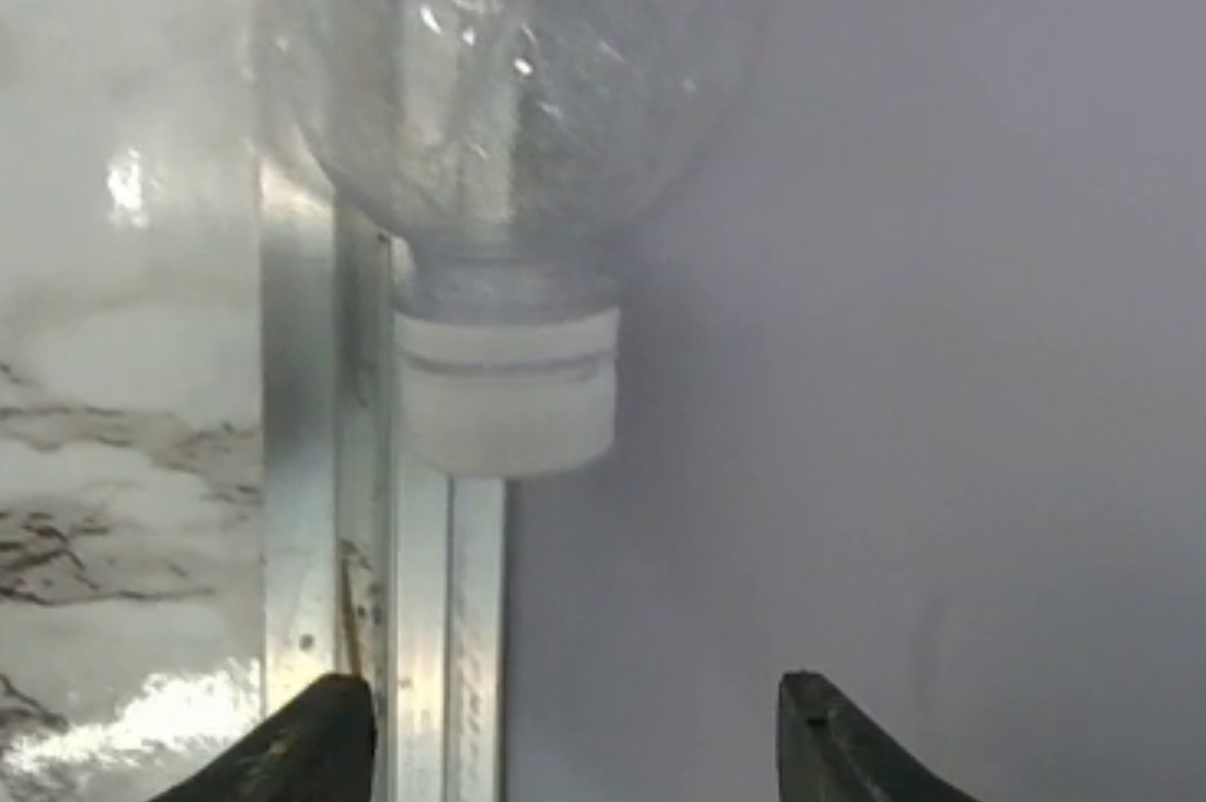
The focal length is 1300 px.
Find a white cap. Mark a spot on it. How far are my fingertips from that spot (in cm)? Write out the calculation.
Where the fingertips would meet: pixel (570, 703), depth ~ 14.9 cm
White cap: pixel (501, 396), depth ~ 17.3 cm
Ahead = object depth - fingertip depth = 17.3 - 14.9 = 2.4 cm
Right of the fingertips ~ -1.0 cm
Down from the fingertips ~ -3.8 cm
Total distance = sqrt(ahead**2 + right**2 + down**2) = sqrt(2.4**2 + (-1.0)**2 + (-3.8)**2) = 4.6 cm
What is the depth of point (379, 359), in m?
0.19
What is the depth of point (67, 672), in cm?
18.0
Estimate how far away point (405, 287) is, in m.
0.17
